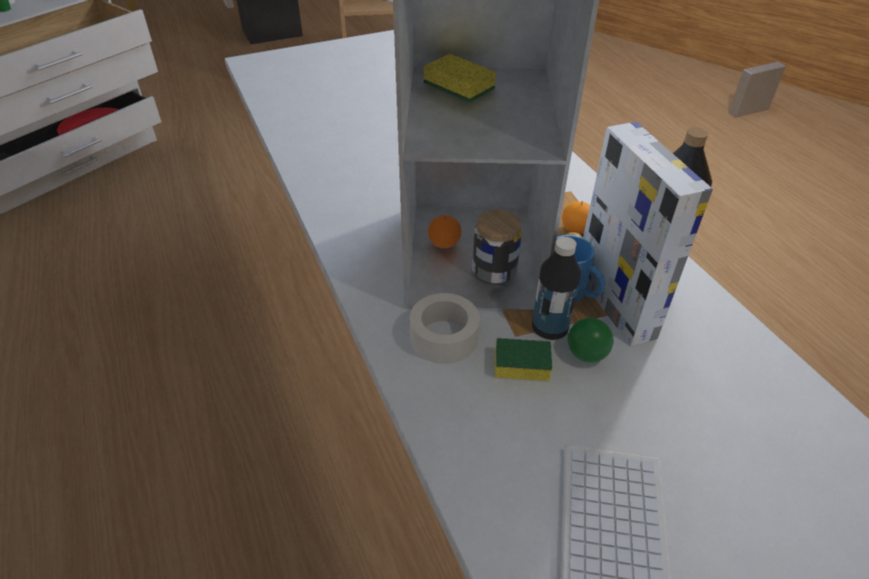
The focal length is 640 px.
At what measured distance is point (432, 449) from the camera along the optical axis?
0.916m

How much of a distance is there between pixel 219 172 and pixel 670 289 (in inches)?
77.99

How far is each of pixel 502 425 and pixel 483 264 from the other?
12.05 inches

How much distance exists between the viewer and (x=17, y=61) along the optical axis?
192.7 centimetres

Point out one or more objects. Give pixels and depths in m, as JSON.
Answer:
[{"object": "bottle", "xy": [557, 291], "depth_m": 0.992}, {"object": "box", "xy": [641, 229], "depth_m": 0.952}]

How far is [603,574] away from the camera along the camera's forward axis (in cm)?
77.5

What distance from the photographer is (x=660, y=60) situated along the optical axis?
10.665ft

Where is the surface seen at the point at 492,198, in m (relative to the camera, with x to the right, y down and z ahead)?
(0.119, -0.185, 1.307)

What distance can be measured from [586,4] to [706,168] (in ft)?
1.089

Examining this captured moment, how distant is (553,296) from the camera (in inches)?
39.38

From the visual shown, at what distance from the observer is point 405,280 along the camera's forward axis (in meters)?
1.072

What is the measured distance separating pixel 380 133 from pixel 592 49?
7.253 ft

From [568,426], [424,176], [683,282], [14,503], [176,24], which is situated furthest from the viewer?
[176,24]

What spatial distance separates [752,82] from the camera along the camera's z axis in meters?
2.724

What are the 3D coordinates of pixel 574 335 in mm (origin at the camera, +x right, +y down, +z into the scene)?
(218, 71, 1003)

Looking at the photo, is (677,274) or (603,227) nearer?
(677,274)

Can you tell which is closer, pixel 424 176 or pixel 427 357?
pixel 427 357

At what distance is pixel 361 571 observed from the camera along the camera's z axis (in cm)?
138.9
